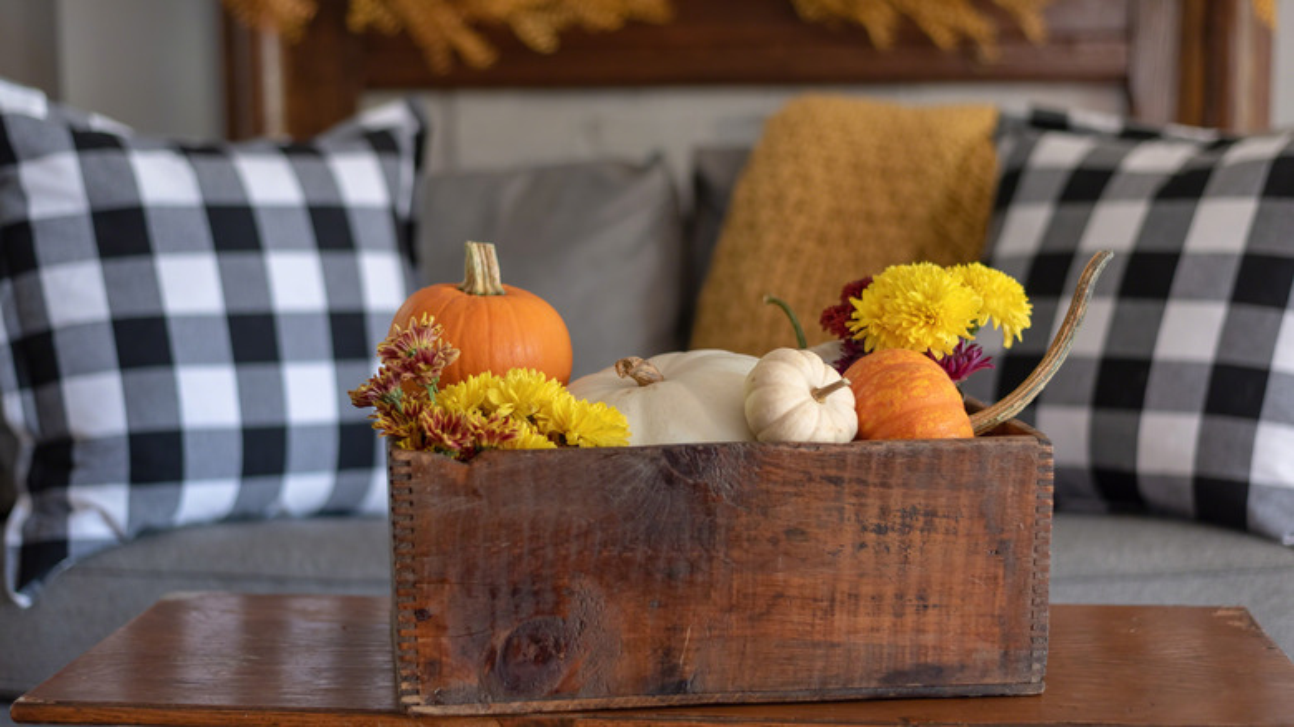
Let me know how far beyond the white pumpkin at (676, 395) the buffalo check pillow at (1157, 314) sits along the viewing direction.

1.6 feet

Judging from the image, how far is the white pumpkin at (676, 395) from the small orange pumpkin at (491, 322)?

0.4 feet

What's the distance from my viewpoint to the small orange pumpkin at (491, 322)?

3.8 feet

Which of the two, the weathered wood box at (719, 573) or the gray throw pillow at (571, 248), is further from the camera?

the gray throw pillow

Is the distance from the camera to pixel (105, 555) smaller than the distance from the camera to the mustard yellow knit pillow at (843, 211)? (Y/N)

Y

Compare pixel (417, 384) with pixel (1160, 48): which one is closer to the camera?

pixel (417, 384)

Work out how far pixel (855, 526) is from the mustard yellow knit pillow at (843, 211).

2.7 feet

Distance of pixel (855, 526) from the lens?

3.5 feet

